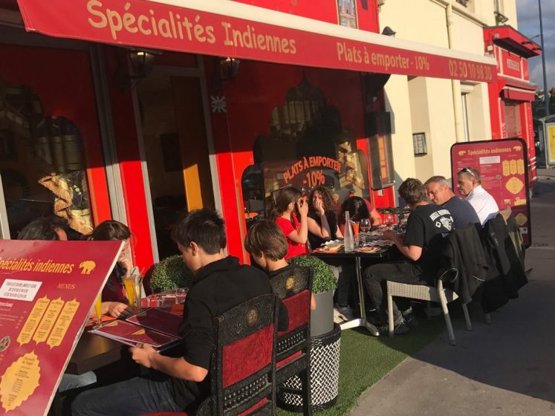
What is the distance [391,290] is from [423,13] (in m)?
7.77

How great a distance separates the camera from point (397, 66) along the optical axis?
612 centimetres

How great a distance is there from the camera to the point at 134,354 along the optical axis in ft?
9.06

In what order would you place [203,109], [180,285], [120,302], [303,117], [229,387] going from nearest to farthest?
1. [229,387]
2. [120,302]
3. [180,285]
4. [203,109]
5. [303,117]

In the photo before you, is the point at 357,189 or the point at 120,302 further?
the point at 357,189

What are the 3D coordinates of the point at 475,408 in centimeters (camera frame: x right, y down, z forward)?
(121, 123, 379)

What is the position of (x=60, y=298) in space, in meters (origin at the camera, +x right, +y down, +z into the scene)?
(-0.81, 0.34, 2.32)

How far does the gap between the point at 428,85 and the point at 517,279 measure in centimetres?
640

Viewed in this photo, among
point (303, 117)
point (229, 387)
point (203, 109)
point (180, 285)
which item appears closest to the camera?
point (229, 387)

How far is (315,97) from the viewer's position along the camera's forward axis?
315 inches

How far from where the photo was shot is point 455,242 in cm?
491

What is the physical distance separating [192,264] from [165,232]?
373 cm

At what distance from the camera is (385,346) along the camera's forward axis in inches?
199

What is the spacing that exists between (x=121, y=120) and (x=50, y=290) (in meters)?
3.25

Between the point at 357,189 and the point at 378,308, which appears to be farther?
the point at 357,189

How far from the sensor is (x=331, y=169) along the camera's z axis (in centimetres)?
827

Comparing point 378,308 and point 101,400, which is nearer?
point 101,400

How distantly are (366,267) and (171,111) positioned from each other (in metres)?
2.61

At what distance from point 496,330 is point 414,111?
22.8ft

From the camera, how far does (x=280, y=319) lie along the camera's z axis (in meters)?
3.08

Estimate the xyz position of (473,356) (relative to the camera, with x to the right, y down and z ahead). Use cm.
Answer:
(149, 112, 469)

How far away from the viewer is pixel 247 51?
4250 millimetres

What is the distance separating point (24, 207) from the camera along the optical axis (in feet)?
15.4
